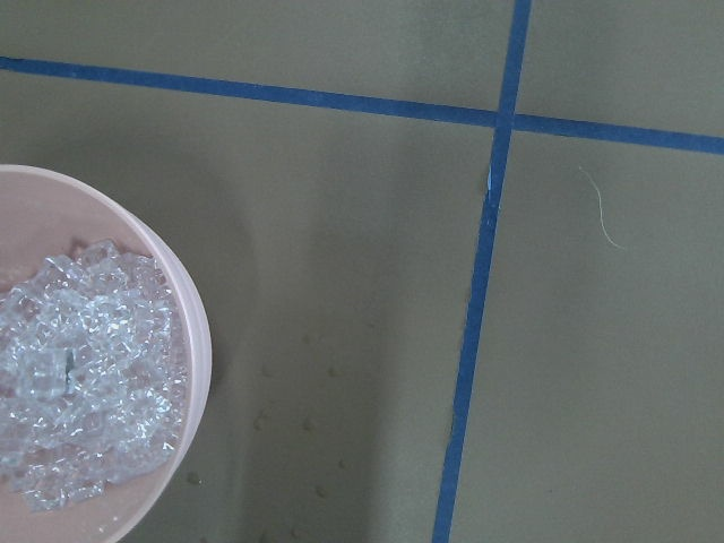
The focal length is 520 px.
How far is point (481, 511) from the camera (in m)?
0.320
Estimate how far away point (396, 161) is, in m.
0.331
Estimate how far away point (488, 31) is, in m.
0.328
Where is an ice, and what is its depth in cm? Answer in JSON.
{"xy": [94, 362], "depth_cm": 29.3}
